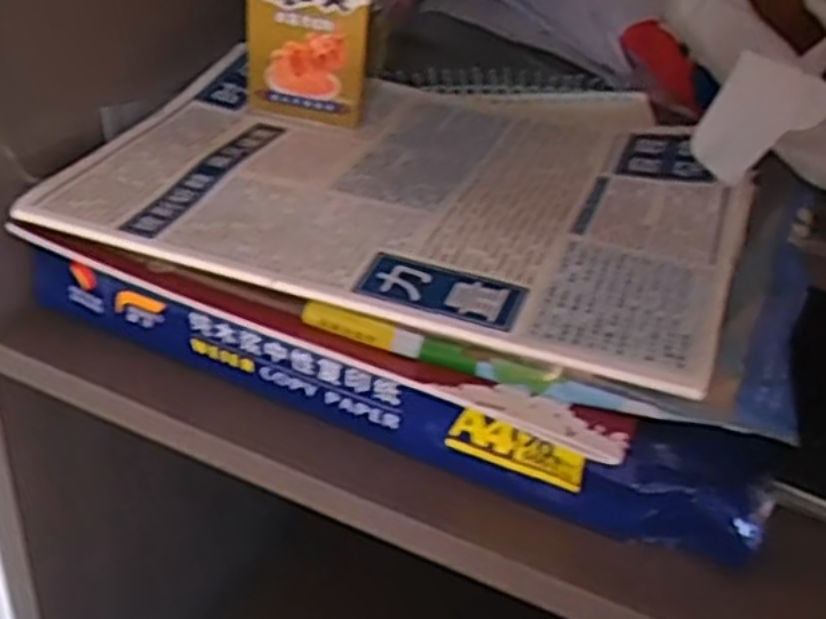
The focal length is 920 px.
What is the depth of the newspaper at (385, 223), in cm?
45.0
